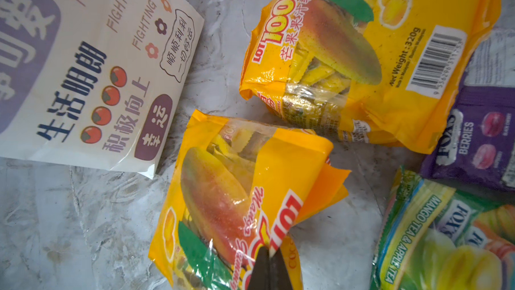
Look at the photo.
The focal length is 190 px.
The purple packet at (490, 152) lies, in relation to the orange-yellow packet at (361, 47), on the right side of it in the image.
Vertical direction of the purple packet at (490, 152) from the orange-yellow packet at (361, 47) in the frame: down
